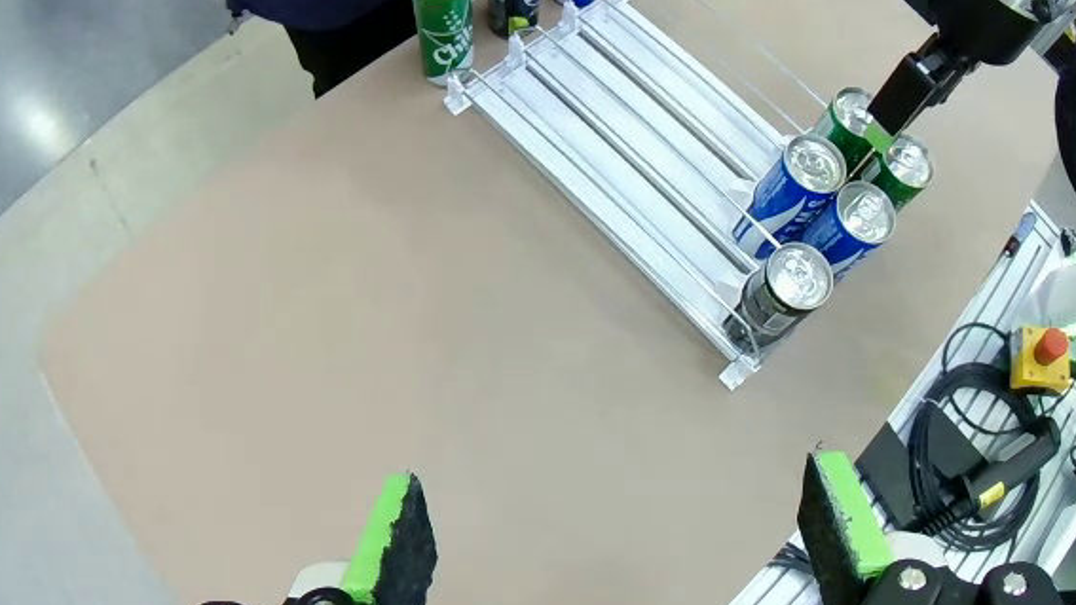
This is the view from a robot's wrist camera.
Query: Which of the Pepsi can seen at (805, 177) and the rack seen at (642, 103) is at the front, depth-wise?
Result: Pepsi can
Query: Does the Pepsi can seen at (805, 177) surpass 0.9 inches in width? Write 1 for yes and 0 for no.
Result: 1
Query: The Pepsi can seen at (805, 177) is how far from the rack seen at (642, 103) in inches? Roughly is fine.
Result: 9
